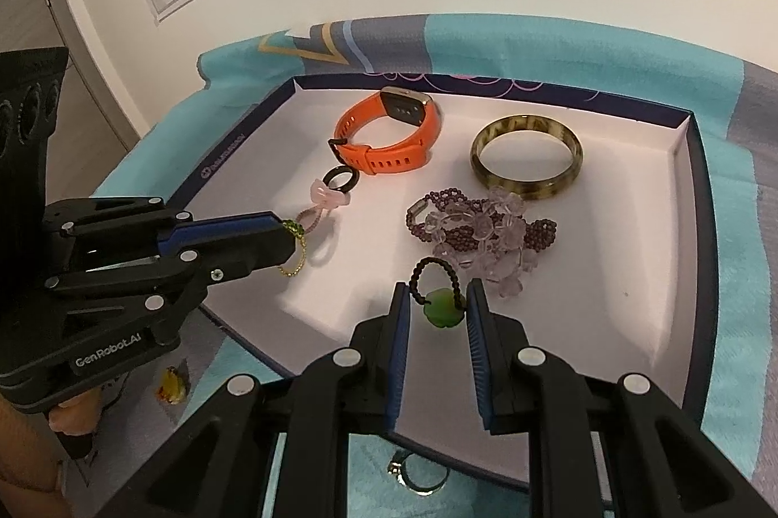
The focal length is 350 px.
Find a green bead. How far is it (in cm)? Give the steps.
Pixel: (441, 312)
Endpoints: (443, 287), (443, 327)
Size in the image = 327 - 287 = 40 px
Physical size ≈ 1.5 cm
Distance from the camera = focal length · physical size / size in the image = 350 · 1.5 / 40 = 13.1 cm
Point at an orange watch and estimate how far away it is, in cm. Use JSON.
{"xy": [412, 107], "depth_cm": 21.3}
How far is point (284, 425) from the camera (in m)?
0.06
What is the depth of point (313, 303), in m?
0.15
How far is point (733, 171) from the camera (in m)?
0.15
